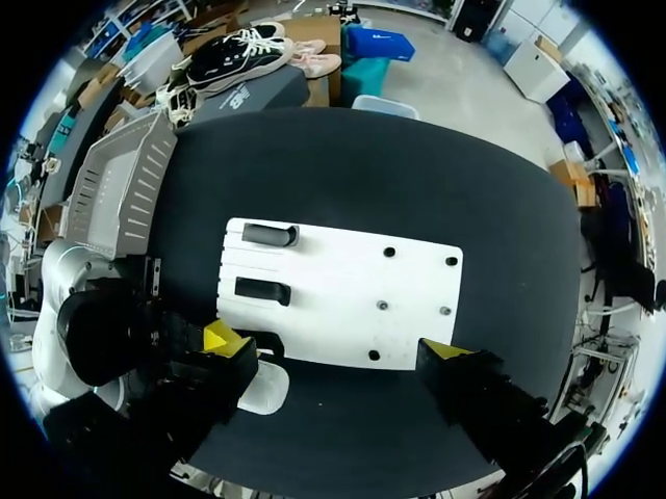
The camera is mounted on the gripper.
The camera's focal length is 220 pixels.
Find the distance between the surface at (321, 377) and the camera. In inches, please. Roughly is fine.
10 in
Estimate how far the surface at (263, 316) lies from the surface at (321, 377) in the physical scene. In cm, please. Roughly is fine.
10 cm
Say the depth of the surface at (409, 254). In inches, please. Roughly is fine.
10 in
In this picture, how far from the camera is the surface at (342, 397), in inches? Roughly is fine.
10 in
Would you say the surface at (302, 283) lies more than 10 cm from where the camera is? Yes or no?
yes
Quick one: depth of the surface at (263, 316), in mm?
244 mm
